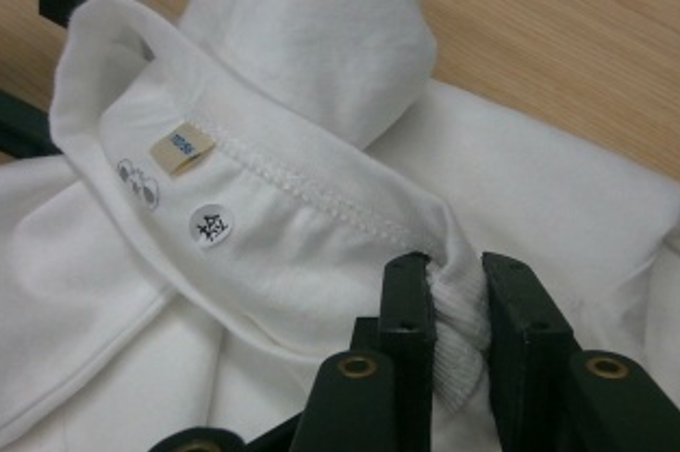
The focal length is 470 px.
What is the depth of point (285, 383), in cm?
12.0
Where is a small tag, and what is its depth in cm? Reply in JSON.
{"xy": [187, 146], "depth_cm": 11.0}
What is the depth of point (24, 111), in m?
0.15
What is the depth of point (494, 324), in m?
0.09
